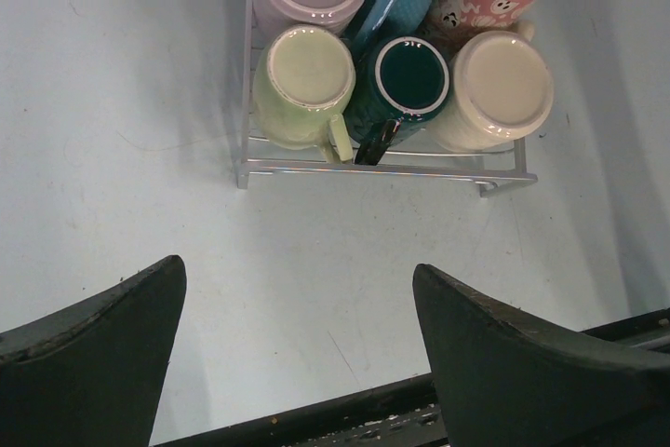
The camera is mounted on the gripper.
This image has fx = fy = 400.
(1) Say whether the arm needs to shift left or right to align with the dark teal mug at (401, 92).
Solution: right
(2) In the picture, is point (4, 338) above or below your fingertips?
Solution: below
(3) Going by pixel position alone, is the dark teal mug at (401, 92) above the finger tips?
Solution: yes
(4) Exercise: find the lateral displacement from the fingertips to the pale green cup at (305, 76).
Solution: 0.6 cm to the right
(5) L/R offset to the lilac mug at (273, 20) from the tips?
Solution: 2.2 cm to the left
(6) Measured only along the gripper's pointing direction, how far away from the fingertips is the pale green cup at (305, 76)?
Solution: 22.0 cm
